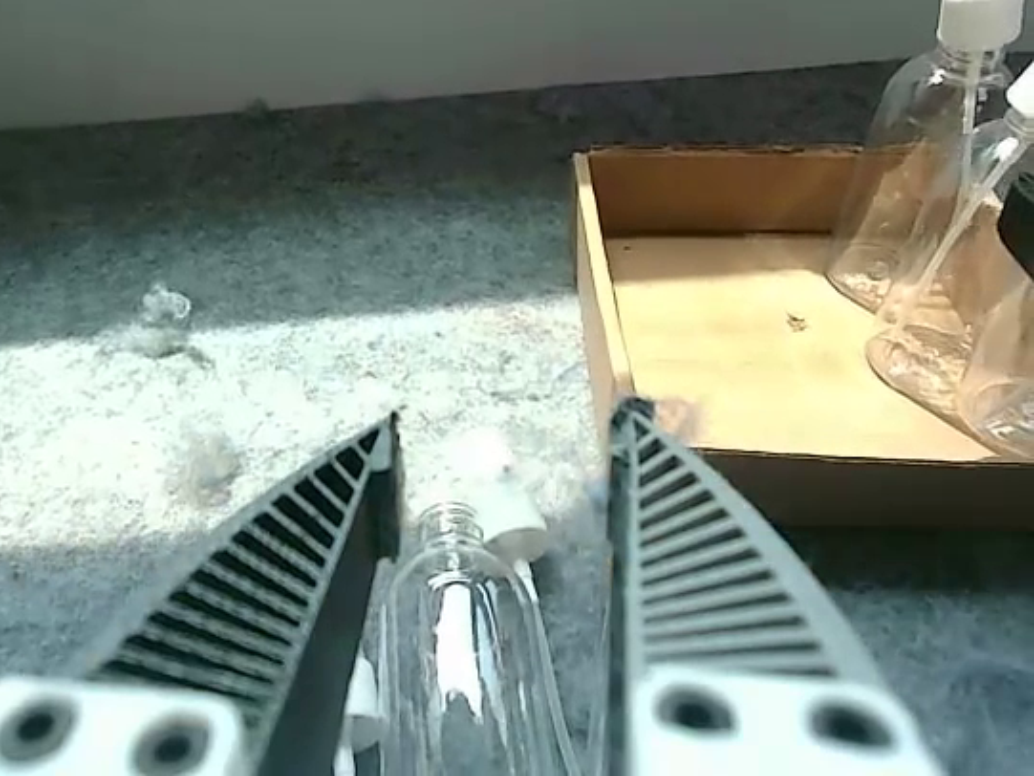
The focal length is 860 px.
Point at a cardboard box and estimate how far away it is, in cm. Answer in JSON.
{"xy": [710, 302], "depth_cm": 34.1}
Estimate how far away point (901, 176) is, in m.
0.304
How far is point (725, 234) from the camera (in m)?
0.371
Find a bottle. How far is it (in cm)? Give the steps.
Pixel: (947, 92)
Edge pixels: (890, 80), (988, 119)
Apparent size = √((988 - 890)² + (119 - 80)²) = 105 px
Actual size ≈ 3.7 cm
Distance from the camera = focal length · actual size / apparent size = 860 · 3.7 / 105 = 30.3 cm
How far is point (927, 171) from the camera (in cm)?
29.3
